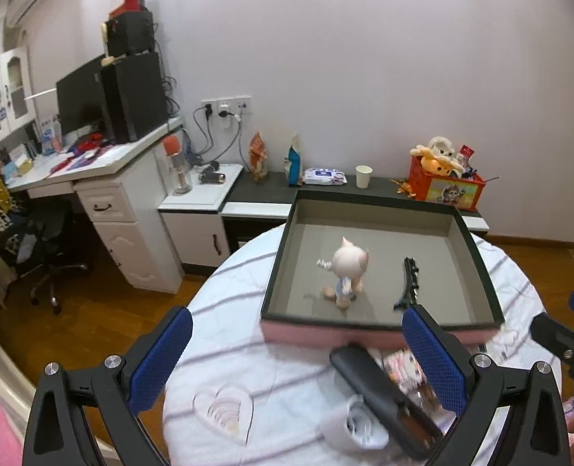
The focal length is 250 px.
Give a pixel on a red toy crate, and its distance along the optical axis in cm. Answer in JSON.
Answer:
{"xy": [446, 183], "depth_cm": 92.4}

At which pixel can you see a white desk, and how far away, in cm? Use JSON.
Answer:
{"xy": [95, 169], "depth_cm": 72.9}

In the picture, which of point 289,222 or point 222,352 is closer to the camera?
point 222,352

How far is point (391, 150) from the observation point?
1.13 m

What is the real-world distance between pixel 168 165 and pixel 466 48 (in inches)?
57.93

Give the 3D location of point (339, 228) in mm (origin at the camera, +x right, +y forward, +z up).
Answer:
(88, 421, 8)

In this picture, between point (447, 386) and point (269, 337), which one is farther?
point (269, 337)

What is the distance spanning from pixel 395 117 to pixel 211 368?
1186mm

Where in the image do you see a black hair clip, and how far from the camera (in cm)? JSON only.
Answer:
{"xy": [409, 282], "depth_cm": 31.2}

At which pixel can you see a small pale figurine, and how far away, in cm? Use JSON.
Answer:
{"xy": [348, 270], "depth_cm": 26.7}

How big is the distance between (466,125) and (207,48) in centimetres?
130.2

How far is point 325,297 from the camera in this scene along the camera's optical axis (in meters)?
0.32

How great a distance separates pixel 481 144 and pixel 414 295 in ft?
4.03

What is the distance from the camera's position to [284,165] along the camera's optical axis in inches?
45.23

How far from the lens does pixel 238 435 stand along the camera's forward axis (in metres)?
0.19

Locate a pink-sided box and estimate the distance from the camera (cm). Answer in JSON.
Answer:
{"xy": [478, 265], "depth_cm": 27.8}

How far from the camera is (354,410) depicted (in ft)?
0.58

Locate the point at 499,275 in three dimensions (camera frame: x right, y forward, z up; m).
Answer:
(0.356, 0.313, -0.071)

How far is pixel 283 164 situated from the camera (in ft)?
4.12

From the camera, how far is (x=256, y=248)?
40.0 cm

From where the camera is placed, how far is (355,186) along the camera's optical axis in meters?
1.14

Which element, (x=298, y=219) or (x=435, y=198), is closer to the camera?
(x=298, y=219)

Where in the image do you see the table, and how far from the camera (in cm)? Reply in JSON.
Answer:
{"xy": [227, 334], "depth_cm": 28.3}
